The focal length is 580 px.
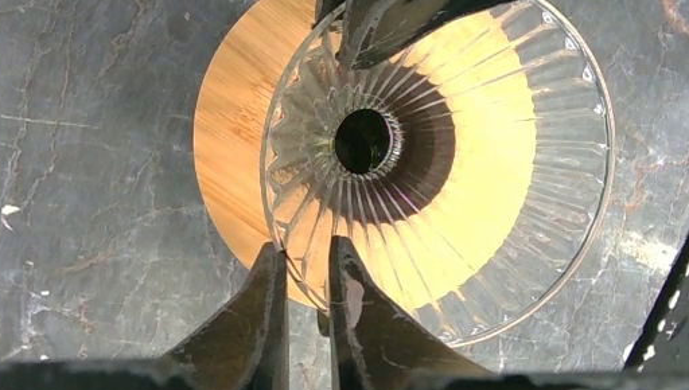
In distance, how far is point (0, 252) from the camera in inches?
10.39

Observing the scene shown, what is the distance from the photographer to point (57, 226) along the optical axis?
26.8 centimetres

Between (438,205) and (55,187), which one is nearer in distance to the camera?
(438,205)

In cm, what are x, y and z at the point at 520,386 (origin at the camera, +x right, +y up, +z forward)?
(1.0, -1.1, 3.4)

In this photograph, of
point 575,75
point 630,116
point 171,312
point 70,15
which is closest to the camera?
point 575,75

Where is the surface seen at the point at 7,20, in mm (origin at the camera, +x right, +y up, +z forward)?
(-153, 79, 255)

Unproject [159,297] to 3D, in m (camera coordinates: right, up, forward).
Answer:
(-0.090, -0.050, 0.281)

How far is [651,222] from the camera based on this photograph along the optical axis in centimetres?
33.4

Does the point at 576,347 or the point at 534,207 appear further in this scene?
the point at 576,347

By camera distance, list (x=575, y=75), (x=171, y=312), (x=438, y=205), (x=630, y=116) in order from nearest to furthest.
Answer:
(x=575, y=75), (x=438, y=205), (x=171, y=312), (x=630, y=116)

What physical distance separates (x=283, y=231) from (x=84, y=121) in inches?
5.58

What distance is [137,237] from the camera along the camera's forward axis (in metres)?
0.276

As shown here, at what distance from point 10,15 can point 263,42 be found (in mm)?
148

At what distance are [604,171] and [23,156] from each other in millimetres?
243

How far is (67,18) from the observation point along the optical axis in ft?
0.853

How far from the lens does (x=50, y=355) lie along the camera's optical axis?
27.3 cm

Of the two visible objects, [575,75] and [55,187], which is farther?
[55,187]

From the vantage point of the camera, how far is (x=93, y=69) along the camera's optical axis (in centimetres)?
26.4

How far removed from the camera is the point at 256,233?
0.187m

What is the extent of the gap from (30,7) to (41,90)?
3.8cm

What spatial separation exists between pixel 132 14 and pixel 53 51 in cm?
4.0

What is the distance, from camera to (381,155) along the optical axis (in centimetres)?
20.7

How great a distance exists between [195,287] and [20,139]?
10.7cm
